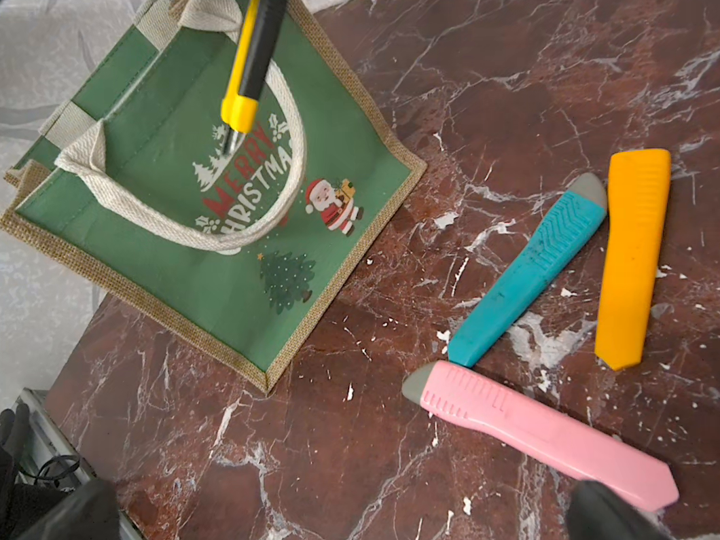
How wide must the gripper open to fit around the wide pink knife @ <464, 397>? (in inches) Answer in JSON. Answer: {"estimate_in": 1.1}
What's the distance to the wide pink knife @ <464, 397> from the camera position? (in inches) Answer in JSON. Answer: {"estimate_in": 11.7}
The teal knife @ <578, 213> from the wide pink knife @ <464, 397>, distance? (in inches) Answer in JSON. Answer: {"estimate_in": 5.5}
